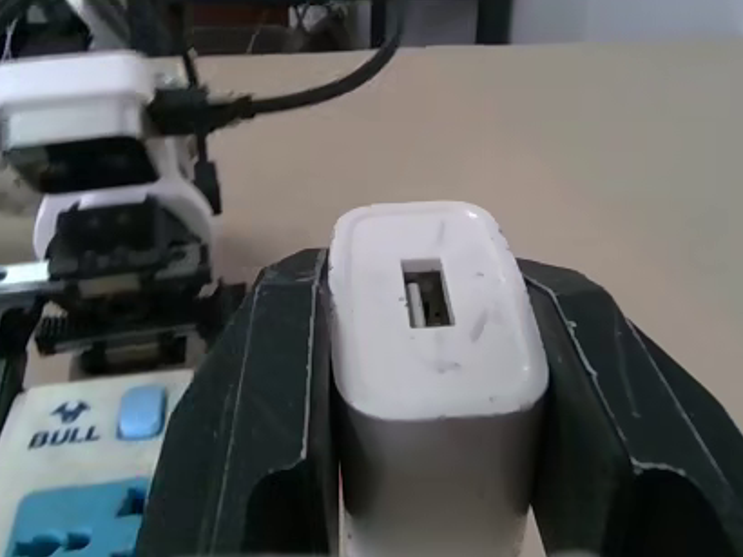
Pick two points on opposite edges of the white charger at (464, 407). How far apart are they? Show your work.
True span ≈ 1.9 cm
Opposite edges: (347, 416), (541, 402)
Span in pixels = sqrt((541 - 347)^2 + (416 - 402)^2) = 195 px
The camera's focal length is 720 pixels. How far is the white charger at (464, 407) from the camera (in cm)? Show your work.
Distance from the camera = focal length * true span / span in pixels = 720 * 1.9 / 195 = 7.0 cm
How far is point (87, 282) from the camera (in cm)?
22.3
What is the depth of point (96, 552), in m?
0.163
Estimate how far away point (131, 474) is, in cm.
18.4
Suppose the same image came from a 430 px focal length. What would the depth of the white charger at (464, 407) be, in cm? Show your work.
Distance from the camera = focal length * true span / span in pixels = 430 * 1.9 / 195 = 4.2 cm
